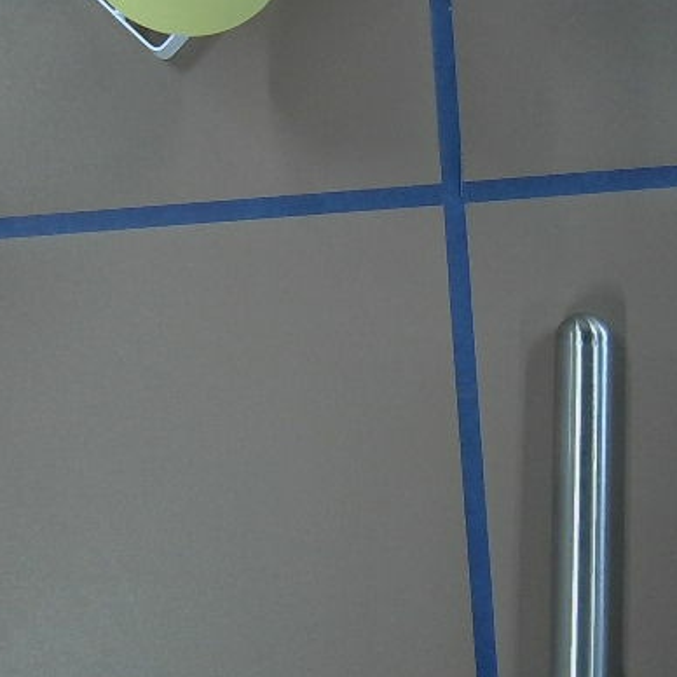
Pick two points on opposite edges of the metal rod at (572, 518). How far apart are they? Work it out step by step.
Real size: about 2.3 cm
Edges: (553, 518), (607, 519)
Apparent size = sqrt((607 - 553)^2 + (519 - 518)^2) = 54 px
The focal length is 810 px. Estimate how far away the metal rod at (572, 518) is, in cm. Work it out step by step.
Depth = focal length * real size / apparent size = 810 * 2.3 / 54 = 34.5 cm
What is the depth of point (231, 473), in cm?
38.0
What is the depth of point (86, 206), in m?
0.381
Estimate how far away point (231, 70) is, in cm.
37.7
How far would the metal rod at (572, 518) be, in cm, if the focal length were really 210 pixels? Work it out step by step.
Depth = focal length * real size / apparent size = 210 * 2.3 / 54 = 8.9 cm
